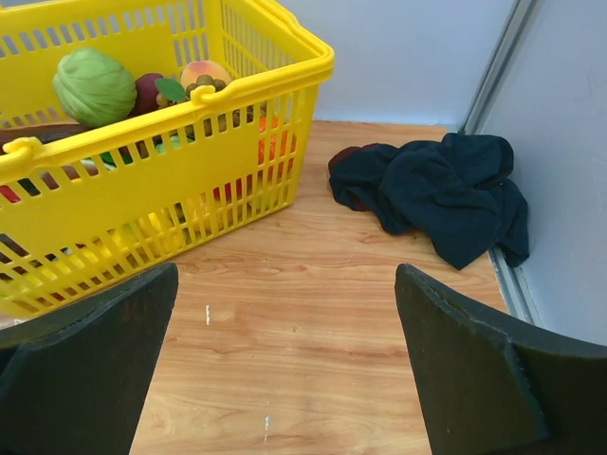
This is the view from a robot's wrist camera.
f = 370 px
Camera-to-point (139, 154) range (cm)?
~34.5 centimeters
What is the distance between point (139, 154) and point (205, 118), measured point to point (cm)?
~7.1 centimeters
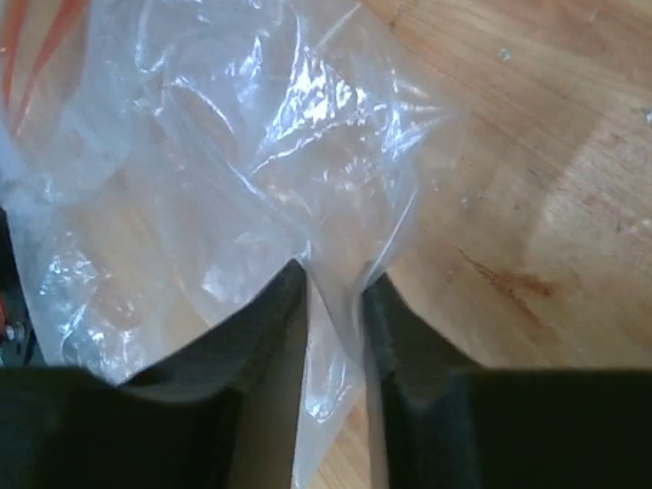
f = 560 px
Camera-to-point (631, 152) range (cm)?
~12.0 centimeters
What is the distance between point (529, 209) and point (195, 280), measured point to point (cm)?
~15.0 centimeters
